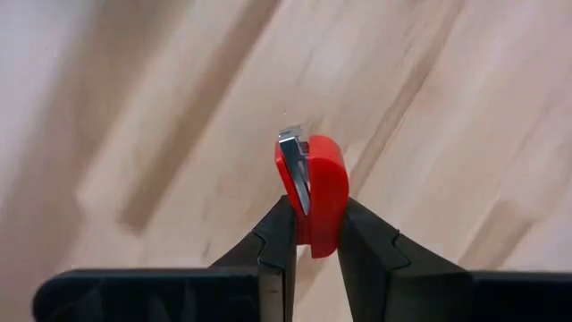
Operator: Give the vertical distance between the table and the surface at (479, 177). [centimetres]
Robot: The surface at (479, 177) is 0.0 centimetres above the table.
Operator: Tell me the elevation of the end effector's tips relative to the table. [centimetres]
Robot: The tool tip's height over the table is 6.8 centimetres.
